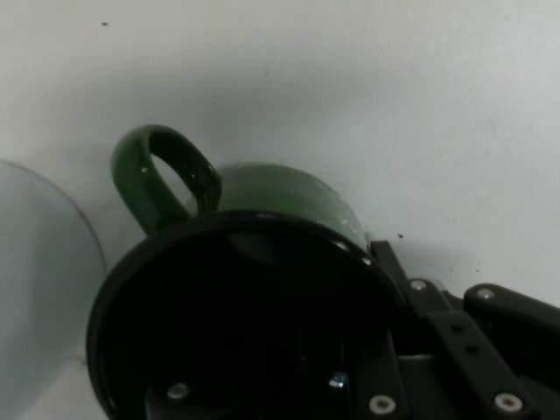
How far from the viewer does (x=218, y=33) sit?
0.650ft

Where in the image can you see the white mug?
[35, 279]

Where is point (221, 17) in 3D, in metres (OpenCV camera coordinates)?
(-0.022, -0.071, 0.196)

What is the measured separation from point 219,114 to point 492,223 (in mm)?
115

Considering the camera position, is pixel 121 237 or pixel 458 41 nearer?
pixel 458 41

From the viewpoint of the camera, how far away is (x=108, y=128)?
21.1 centimetres

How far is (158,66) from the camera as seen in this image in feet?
0.670

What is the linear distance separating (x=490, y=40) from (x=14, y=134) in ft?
0.608

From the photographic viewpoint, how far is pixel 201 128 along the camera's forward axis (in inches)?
8.22

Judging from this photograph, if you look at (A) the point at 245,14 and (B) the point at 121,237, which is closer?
(A) the point at 245,14

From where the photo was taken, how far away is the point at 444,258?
21.4 centimetres

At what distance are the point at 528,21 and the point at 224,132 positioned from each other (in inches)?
4.58

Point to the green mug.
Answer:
[289,197]

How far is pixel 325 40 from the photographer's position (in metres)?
0.195

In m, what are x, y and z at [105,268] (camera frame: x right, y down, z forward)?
(-0.074, 0.025, 0.226)

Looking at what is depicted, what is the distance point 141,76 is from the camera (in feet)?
0.675

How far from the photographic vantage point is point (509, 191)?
205mm

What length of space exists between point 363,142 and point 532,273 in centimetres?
8.6
